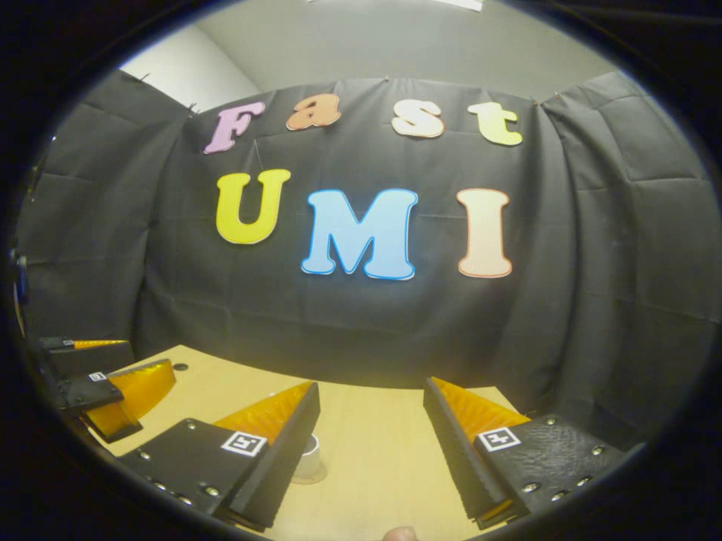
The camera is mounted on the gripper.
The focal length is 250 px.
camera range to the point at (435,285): 680 mm
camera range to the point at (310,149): 777 mm
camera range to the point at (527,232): 626 mm
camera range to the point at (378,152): 739 mm
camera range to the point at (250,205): 790 mm
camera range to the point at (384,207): 720 mm
